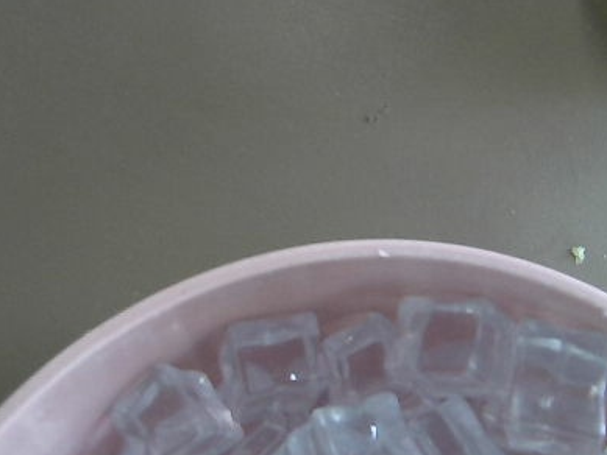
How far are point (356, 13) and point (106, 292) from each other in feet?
0.427

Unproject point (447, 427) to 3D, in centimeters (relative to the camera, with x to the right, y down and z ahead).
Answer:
(3.5, 4.9, 18.0)

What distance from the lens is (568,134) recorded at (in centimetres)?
26.2

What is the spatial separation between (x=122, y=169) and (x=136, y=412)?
9.2cm

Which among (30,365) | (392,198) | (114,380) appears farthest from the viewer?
(392,198)

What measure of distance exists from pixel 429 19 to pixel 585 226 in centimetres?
9.2

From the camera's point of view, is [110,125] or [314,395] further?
[110,125]

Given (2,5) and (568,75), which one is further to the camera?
(568,75)

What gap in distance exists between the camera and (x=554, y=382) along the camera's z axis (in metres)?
0.179

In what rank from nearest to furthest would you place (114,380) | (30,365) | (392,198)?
1. (114,380)
2. (30,365)
3. (392,198)

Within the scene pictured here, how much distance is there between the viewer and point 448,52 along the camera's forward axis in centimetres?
25.9

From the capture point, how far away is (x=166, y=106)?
0.796 feet

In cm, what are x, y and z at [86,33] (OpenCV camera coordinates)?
(-7.4, -6.7, 24.1)

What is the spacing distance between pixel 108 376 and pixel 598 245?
175 mm

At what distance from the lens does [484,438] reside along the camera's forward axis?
0.589 feet

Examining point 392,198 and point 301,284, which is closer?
point 301,284

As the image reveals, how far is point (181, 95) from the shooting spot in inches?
9.60

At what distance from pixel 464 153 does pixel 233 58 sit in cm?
8.8

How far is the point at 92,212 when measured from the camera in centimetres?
23.5

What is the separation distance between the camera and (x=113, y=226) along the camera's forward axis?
0.774 ft

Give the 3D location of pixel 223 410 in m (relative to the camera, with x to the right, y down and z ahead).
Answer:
(-0.020, 0.045, 0.178)

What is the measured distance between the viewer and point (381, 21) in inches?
10.11
